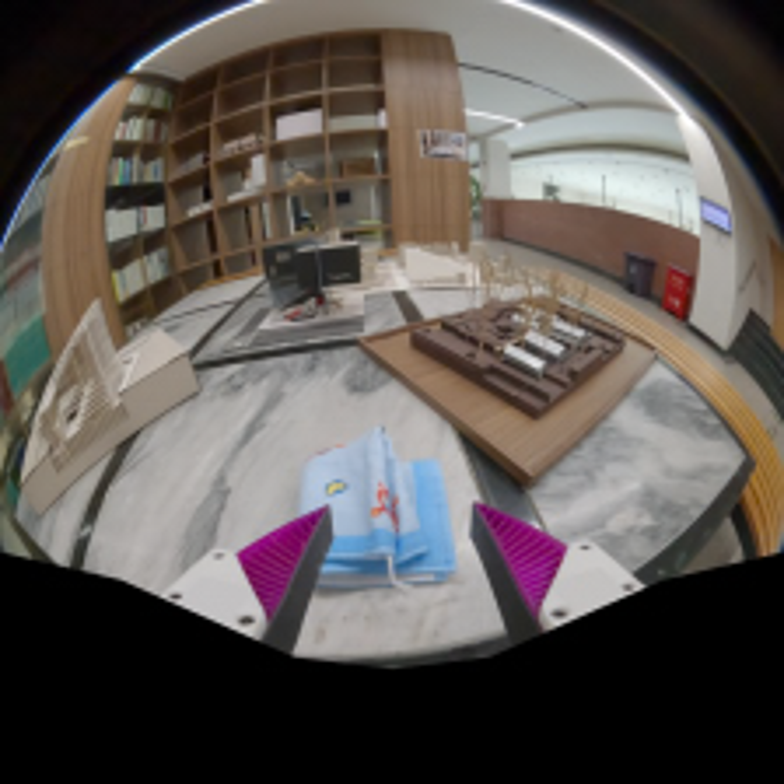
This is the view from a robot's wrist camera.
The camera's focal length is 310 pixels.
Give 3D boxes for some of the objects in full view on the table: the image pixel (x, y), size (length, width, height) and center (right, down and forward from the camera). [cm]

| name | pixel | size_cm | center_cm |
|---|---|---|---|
| blue folded cloth | [376, 498] | [13.6, 12.0, 6.8] | [-2.1, 10.4, 26.6] |

